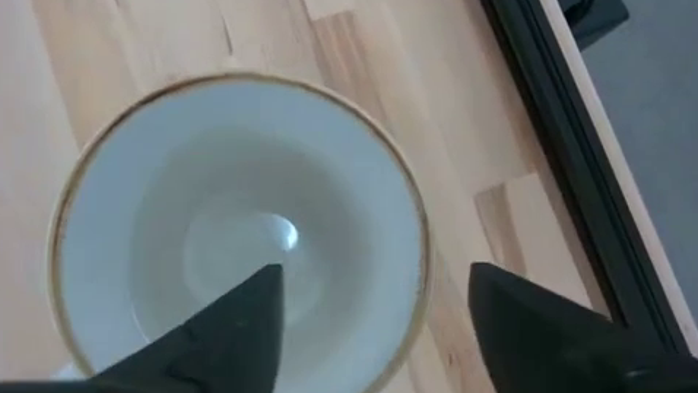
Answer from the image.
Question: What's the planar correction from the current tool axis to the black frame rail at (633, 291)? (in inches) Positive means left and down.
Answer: [-5.7, 3.0]

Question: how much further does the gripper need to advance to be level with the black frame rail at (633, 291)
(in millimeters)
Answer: 115

